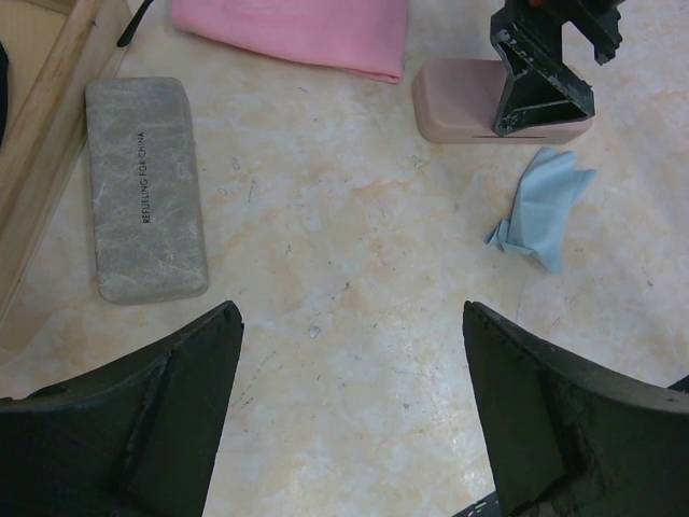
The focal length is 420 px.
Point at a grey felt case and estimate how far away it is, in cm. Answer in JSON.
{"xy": [144, 180], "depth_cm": 28.4}
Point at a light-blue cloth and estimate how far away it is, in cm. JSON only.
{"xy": [551, 185], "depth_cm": 38.4}
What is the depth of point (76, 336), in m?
0.285
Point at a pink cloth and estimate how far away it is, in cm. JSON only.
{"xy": [355, 37], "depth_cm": 36.1}
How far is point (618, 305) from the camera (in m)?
0.376
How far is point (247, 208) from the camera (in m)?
0.329
